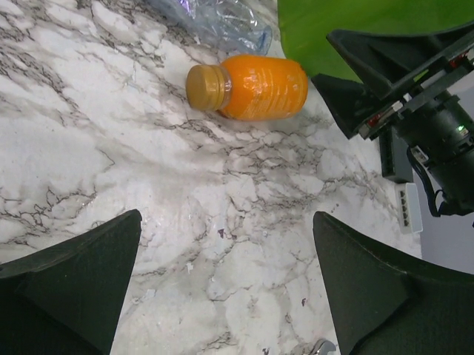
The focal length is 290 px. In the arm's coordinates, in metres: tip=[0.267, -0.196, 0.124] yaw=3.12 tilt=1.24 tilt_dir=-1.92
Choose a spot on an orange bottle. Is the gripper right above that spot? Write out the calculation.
Orange bottle: pixel (250, 88)
Spot straight below the gripper: (135, 229)
Offset right in the image ≈ 0.069 m
Offset up in the image ≈ 0.126 m
Image right, in the arm's axes = (cos(yaw), sin(yaw)) = (cos(3.12), sin(3.12)) = (-1.000, 0.022)
Image up, in the arm's axes = (-sin(yaw), cos(yaw)) = (-0.022, -1.000)
Move = offset right * image right + offset up * image up = 0.069 * (-1.000, 0.022) + 0.126 * (-0.022, -1.000) = (-0.072, -0.124) m
Goal = tip + move = (0.267, -0.196) + (-0.072, -0.124) = (0.195, -0.320) m
Distance to move = sqrt((-0.072)^2 + (-0.124)^2) = 0.143 m
Lined up (within 0.02 m)? 0.143 >= 0.02, so no
